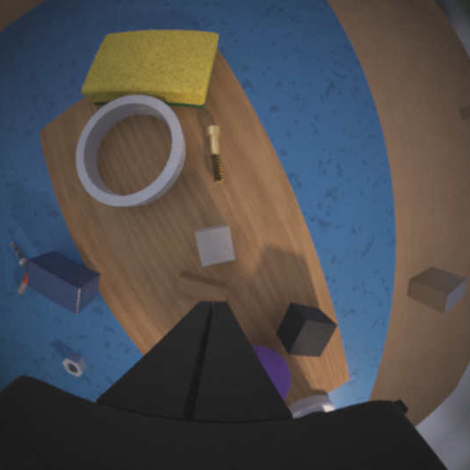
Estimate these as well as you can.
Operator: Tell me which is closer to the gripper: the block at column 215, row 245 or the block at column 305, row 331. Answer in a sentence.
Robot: Checking the block at column 215, row 245 against the block at column 305, row 331, the one nearer my gripper is the block at column 215, row 245.
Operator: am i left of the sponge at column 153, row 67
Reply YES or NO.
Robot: NO
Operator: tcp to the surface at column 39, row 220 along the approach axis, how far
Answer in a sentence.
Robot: The axial distance from the jaws to the surface at column 39, row 220 is 3.9 cm.
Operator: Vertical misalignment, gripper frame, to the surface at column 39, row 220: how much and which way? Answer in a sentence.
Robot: The vertical component of the surface at column 39, row 220's offset from the gripper axis, in the wrist image, is 5.8 cm up.
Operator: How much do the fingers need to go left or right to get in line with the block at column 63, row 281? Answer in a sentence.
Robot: The horizontal offset in the image from the tool tip to the block at column 63, row 281 is 12.3 cm to the left.
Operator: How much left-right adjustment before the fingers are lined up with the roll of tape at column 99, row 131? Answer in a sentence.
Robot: Measured left/right from the fingertips, the roll of tape sits 10.3 cm to the left.
